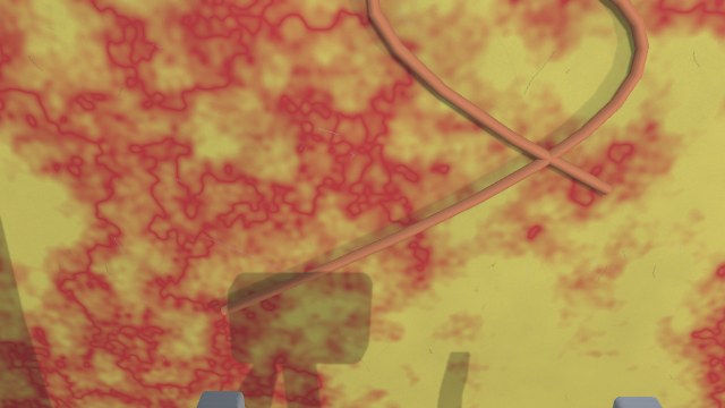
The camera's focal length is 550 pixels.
Question: Farther one, point [73, 283] or point [660, 45]?
Answer: Probably point [73, 283].

Question: I need to know which of point [18, 291] and point [523, 8] is farther from the camera.
Answer: Point [18, 291], by depth.

Question: Where along the depth axis is point [108, 292], counting from the camera? Roughly is fine.
Answer: Close to 249 millimetres.

Question: Check whether point [314, 79] lies at a greater depth than point [671, 384].
Answer: No

Question: distance point [671, 384] and point [108, 292]
Roughly is fine.
Answer: About 272 millimetres.

Question: Find the distance between point [73, 283] and point [660, 45]. Roughly is fine.
Answer: The distance is about 260 millimetres.

